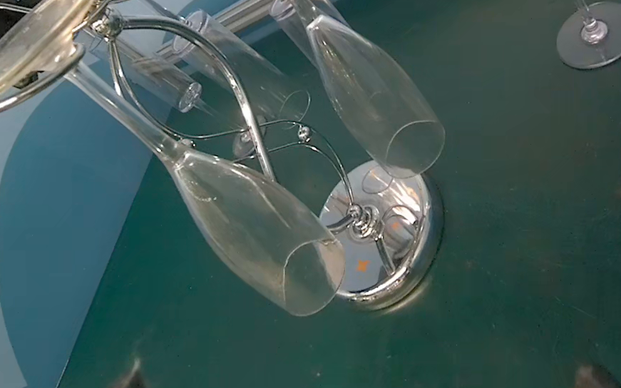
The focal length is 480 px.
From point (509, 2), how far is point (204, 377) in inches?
20.33

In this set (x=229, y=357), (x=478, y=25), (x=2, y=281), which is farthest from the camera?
(x=2, y=281)

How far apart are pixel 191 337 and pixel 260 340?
4.93 inches

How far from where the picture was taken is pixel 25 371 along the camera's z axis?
2.747 ft

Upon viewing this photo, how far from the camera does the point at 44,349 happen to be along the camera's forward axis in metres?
0.860

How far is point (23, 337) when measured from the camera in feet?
2.748

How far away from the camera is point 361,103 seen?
0.302m

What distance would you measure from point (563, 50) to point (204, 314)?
492 millimetres

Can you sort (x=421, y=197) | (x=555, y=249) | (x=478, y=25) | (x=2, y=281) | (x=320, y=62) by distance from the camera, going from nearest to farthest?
1. (x=320, y=62)
2. (x=555, y=249)
3. (x=421, y=197)
4. (x=478, y=25)
5. (x=2, y=281)

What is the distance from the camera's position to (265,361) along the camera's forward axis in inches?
20.82

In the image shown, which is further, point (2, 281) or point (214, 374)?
point (2, 281)

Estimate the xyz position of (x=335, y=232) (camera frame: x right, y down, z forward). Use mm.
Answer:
(28, 32, 495)

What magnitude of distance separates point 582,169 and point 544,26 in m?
0.160

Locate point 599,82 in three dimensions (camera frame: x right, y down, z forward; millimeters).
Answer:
(251, -91, 389)

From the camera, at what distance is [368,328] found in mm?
455

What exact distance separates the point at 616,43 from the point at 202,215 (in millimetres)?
373

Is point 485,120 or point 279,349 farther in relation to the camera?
point 279,349

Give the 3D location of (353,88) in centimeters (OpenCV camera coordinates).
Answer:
(2.9, -6.4, 29.6)

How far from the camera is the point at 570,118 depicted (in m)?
0.395

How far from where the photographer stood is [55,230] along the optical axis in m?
0.882

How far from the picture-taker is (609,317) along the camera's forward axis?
1.065 ft

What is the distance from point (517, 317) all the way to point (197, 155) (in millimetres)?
264

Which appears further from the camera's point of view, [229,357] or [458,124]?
[229,357]
